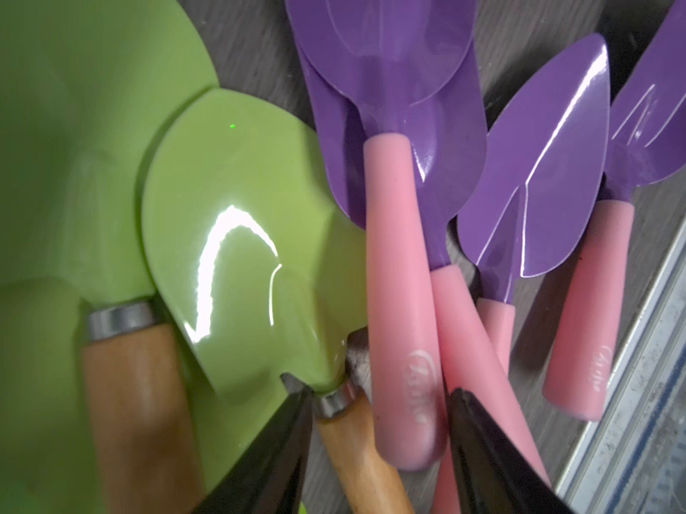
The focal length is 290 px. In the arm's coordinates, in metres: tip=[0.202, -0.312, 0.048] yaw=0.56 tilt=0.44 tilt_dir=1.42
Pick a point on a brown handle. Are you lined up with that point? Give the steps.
Brown handle: pixel (357, 446)
Spot straight below the gripper: (374, 409)
Error right in the picture ~ -0.004 m
Error up in the picture ~ -0.021 m
Picture right, in the arm's axes = (cos(yaw), sin(yaw)) = (cos(0.56), sin(0.56)) = (0.847, 0.531)
Picture up, in the arm's axes = (-sin(yaw), cos(yaw)) = (-0.531, 0.847)
Move = error right * picture right + error up * picture up = -0.004 * (0.847, 0.531) + (-0.021) * (-0.531, 0.847) = (0.008, -0.020) m
Goal = tip + move = (0.202, -0.312) + (0.008, -0.020) = (0.210, -0.332) m
Length of the move = sqrt(0.008**2 + (-0.020)**2) = 0.022 m
Lined up (within 0.02 m)? 0.022 >= 0.02, so no
